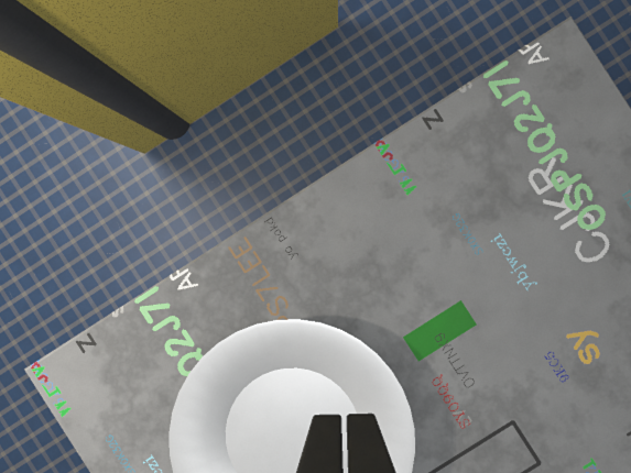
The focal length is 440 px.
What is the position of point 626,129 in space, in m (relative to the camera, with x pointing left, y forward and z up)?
(-0.242, 0.332, 0.083)

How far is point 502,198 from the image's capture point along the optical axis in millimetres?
337

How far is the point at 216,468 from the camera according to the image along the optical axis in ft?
1.13

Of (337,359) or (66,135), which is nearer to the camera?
(337,359)

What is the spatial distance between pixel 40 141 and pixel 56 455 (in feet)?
2.43

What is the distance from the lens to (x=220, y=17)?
0.71m

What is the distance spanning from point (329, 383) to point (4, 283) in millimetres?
1028

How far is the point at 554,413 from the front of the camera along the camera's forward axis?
338 mm

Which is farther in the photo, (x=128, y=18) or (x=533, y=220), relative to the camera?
(x=128, y=18)

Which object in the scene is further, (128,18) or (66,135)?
(66,135)

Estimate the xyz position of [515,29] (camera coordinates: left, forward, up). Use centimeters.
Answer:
(-46.0, 98.4, 47.5)

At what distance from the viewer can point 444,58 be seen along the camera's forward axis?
99.4 cm

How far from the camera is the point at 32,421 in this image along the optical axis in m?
1.06

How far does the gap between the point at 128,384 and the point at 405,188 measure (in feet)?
0.89

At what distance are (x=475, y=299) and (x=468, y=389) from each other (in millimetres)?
71

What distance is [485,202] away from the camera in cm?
33.8

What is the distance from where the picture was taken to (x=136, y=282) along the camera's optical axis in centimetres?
103.9
